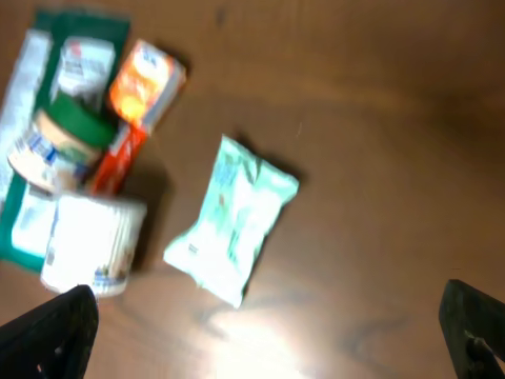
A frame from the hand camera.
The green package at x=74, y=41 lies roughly 0.414 metres from the fingertips.
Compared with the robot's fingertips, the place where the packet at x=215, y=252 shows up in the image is higher.
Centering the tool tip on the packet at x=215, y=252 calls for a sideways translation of 0.043 metres to the left.
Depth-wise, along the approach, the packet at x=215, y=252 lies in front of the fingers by 0.181 metres.
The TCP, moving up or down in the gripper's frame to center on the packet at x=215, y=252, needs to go 0.107 metres down.
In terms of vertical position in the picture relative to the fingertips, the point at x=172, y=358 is further down.
